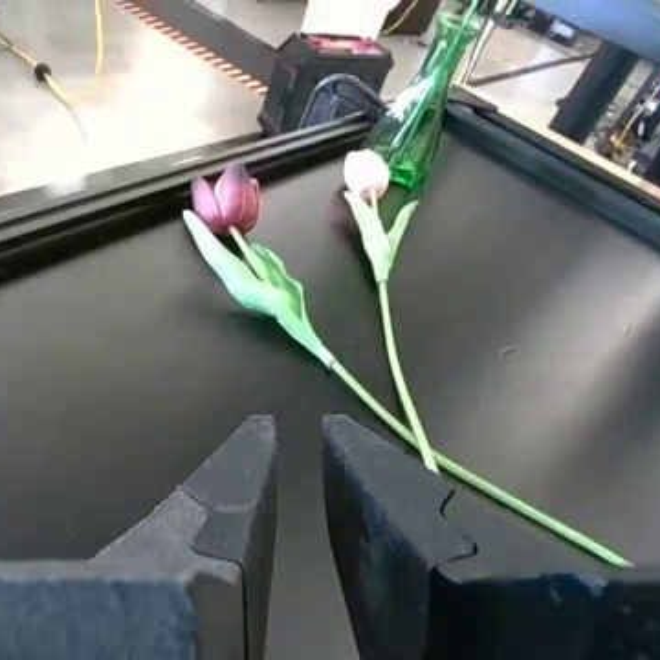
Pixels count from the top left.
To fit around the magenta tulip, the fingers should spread 42 mm.
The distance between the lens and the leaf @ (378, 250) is 398 mm.
